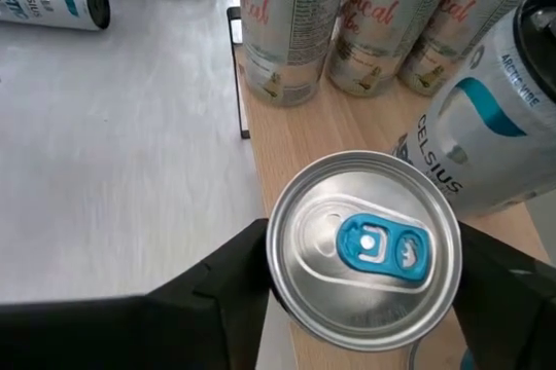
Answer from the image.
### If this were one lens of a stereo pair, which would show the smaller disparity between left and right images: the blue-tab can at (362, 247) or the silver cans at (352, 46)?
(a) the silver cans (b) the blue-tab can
(a) the silver cans

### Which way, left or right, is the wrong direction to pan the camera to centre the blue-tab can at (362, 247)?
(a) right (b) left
(b) left

